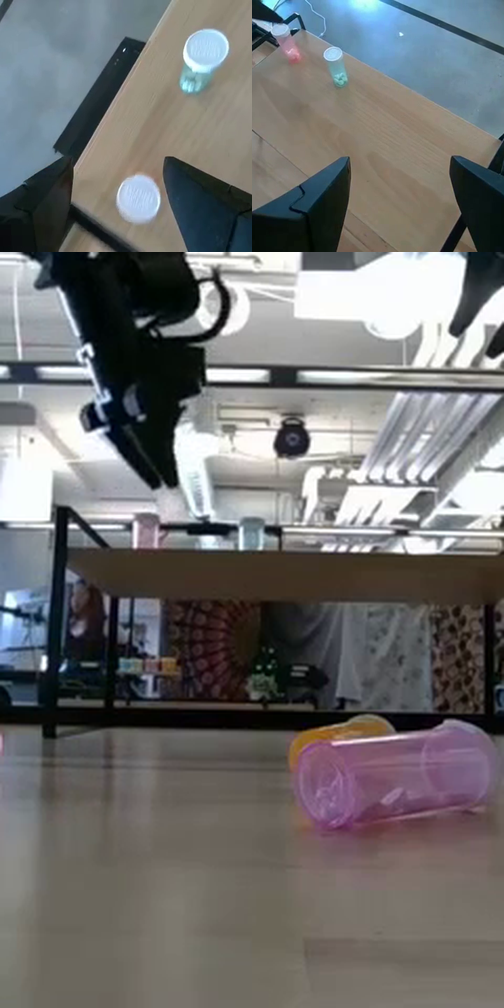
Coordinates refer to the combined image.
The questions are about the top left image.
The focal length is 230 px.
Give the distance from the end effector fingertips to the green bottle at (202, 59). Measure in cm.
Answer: 8.6 cm.
